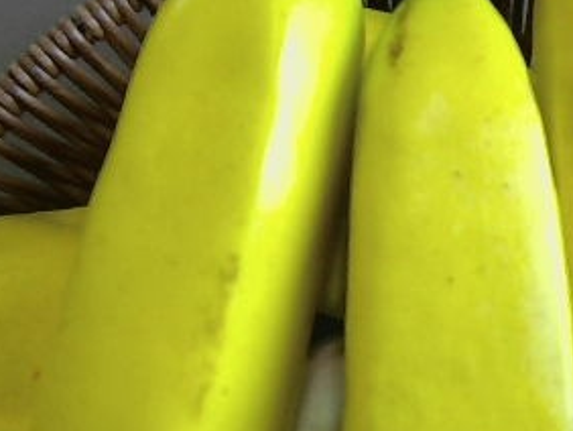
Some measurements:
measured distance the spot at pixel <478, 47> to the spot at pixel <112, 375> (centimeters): 8.1
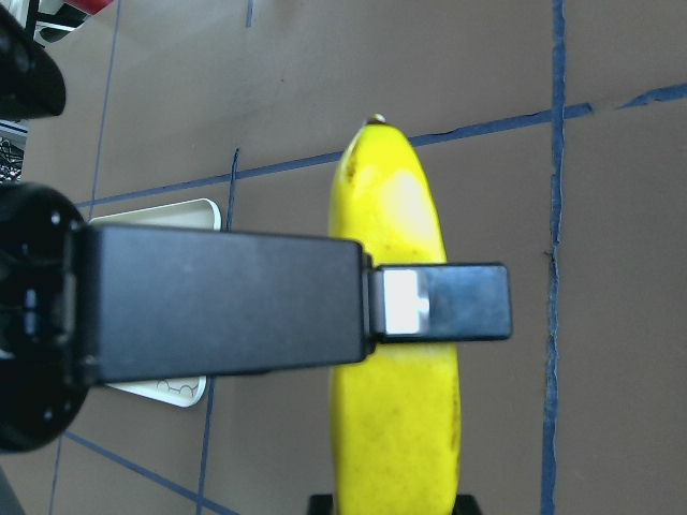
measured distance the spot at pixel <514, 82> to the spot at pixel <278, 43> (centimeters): 32.6
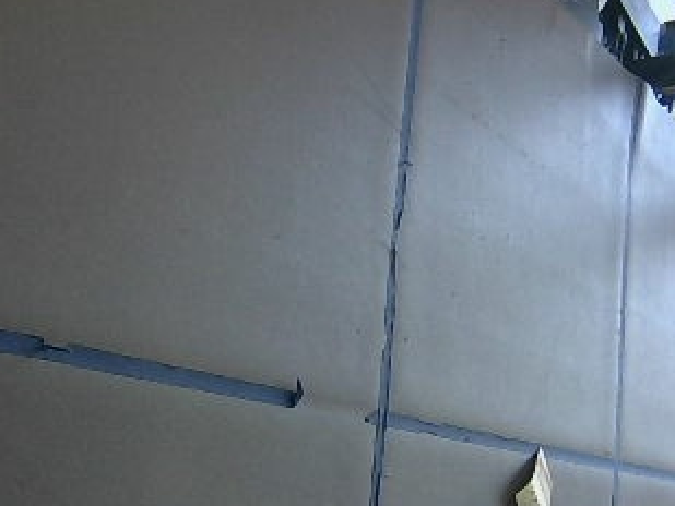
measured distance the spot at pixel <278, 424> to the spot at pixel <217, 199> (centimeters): 13.2
